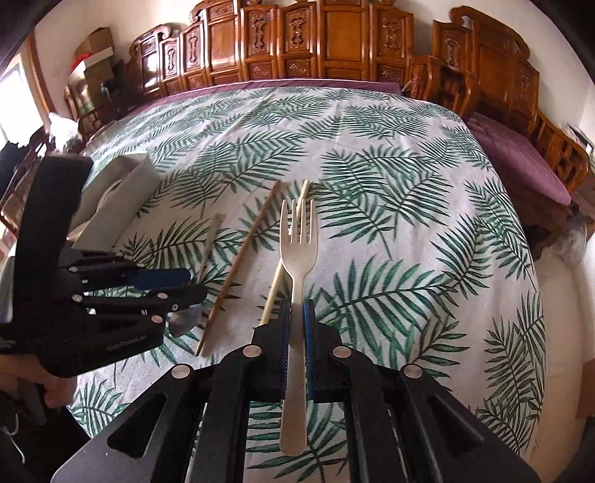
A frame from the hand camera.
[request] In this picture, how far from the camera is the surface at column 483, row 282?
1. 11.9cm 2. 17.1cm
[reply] 2
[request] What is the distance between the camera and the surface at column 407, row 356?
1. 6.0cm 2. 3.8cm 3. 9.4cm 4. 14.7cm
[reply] 4
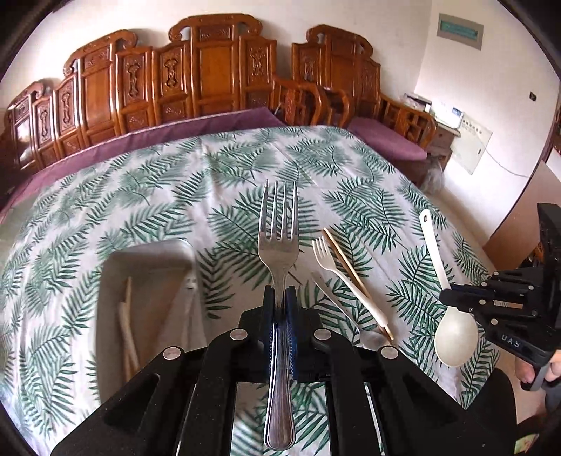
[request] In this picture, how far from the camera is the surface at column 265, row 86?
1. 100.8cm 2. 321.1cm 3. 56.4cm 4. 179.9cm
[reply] 1
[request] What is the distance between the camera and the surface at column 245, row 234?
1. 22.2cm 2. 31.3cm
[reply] 2
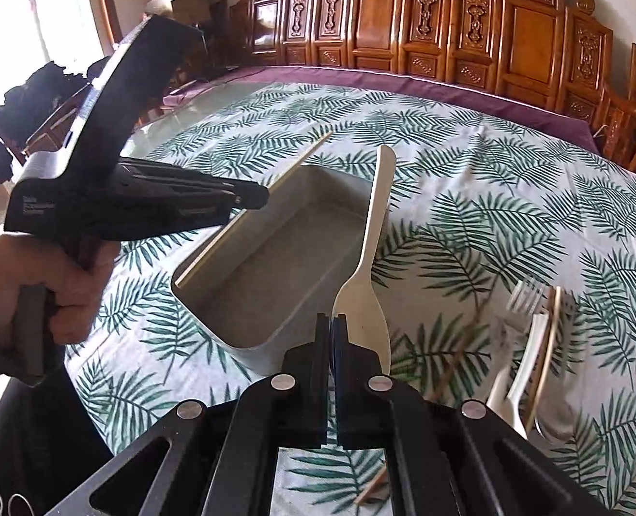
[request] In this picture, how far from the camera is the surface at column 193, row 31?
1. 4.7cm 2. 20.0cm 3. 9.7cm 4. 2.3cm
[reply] 3
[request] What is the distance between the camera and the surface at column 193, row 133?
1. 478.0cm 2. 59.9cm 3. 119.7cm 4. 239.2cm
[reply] 2
